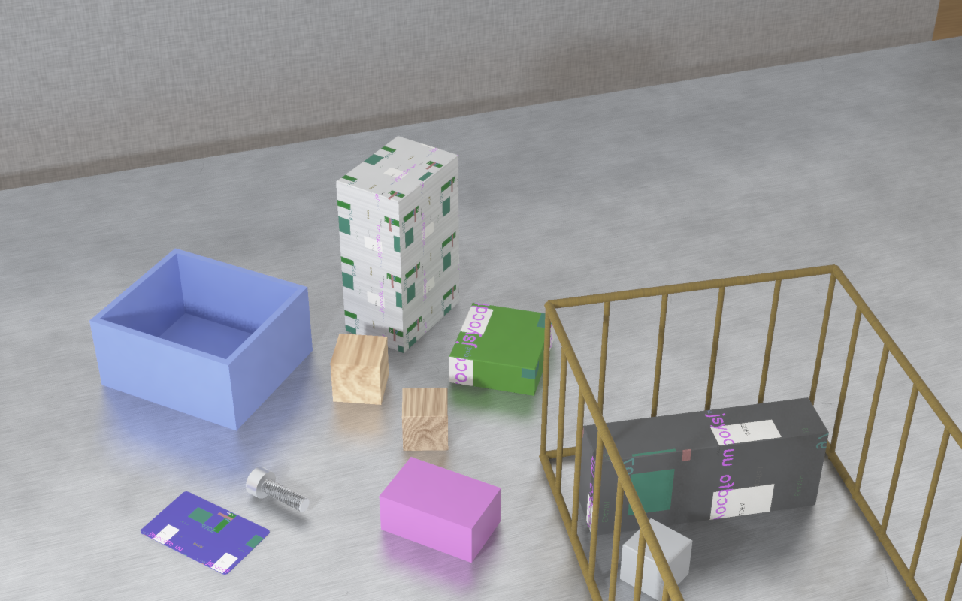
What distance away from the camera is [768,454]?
1.093 meters

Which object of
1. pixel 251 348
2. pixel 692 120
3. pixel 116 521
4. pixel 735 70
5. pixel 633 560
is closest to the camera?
pixel 633 560

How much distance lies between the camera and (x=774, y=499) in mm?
1123

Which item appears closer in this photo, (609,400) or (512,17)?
(609,400)

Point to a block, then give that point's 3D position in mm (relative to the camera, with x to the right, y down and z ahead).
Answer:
[440,508], at (-30, 156, 1082)

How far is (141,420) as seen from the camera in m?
1.217

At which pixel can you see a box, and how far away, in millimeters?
[709,463], 1087 millimeters

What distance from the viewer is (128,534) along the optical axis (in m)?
1.108

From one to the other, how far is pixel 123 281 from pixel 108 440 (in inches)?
9.14

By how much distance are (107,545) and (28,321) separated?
31.4 centimetres

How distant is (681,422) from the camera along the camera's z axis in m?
1.099

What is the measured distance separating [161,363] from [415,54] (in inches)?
25.49

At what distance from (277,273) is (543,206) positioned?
0.946 feet

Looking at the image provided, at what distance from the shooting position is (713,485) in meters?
1.101

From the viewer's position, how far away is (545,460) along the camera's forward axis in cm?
116.7

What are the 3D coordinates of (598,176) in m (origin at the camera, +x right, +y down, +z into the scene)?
(0.125, -0.132, 1.544)

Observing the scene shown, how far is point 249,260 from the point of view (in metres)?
1.413

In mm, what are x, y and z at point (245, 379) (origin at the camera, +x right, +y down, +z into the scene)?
(-195, 66, 1198)

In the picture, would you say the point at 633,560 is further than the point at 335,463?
No
